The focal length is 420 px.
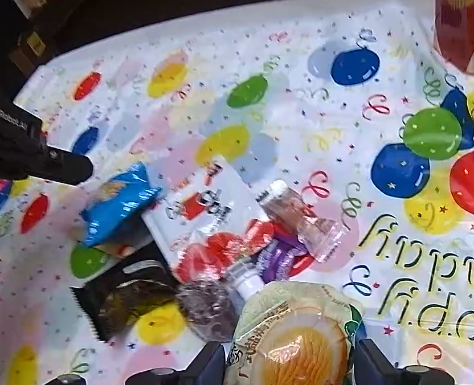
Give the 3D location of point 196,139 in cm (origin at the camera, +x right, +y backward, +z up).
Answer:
(-3.5, -36.2, 4.5)

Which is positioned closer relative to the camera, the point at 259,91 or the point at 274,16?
the point at 259,91

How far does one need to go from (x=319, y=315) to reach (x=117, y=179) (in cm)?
22.0

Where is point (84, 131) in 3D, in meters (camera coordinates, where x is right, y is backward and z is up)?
(-0.165, -0.440, 0.069)

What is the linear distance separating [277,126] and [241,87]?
69 millimetres

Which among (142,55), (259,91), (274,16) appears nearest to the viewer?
(259,91)

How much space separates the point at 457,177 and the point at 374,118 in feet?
0.266

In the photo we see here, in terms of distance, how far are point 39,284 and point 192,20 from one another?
13.86 inches

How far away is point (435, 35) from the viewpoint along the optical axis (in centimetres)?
32.9

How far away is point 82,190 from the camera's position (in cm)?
38.3

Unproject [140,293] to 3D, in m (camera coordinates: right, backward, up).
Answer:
(-0.064, -0.269, -0.065)

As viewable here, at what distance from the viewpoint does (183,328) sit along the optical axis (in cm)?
26.5

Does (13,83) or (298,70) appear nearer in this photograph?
(298,70)

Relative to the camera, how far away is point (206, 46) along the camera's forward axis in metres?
0.448

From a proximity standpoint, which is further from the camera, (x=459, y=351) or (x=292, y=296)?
(x=459, y=351)

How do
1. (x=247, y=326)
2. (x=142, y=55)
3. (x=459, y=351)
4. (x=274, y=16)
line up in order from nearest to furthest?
(x=247, y=326) < (x=459, y=351) < (x=274, y=16) < (x=142, y=55)

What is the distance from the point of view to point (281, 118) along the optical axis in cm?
34.1

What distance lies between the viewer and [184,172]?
0.342 m

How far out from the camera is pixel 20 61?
2075 mm

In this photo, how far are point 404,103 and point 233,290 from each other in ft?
0.632

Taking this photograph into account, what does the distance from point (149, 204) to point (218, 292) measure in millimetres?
87

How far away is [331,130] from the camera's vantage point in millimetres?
316

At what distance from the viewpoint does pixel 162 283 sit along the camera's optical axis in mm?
268
